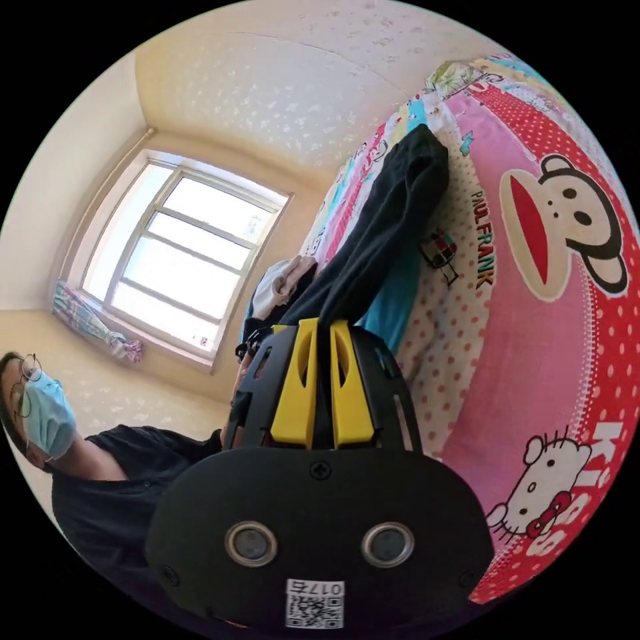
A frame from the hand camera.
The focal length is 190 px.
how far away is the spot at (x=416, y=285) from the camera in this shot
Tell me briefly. In camera coordinates, the spot at (x=416, y=285) has a depth of 0.27 m.
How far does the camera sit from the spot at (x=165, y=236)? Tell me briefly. Seen from the camera, the spot at (x=165, y=236) lies at a depth of 1.44 m.
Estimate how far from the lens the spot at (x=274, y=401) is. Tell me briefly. The spot at (x=274, y=401) has a depth from the camera of 0.07 m.
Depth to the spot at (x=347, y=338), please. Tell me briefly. Along the camera's viewing axis, the spot at (x=347, y=338) is 0.10 m out.
